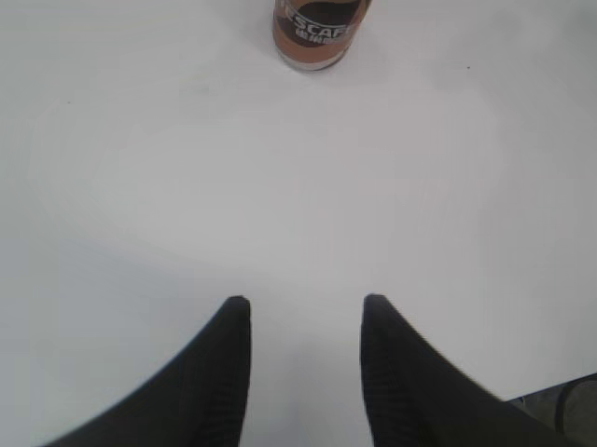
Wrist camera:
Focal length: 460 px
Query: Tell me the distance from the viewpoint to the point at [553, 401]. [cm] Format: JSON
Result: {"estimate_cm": 33.7}
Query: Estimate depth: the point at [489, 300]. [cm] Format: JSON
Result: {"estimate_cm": 33.4}
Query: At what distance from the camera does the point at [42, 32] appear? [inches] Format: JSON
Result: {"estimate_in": 12.4}
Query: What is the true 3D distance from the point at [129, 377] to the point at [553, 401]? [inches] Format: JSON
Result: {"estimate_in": 11.7}
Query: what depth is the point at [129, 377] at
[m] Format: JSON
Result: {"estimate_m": 0.292}
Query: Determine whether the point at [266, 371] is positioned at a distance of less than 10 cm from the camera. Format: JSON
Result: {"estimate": false}
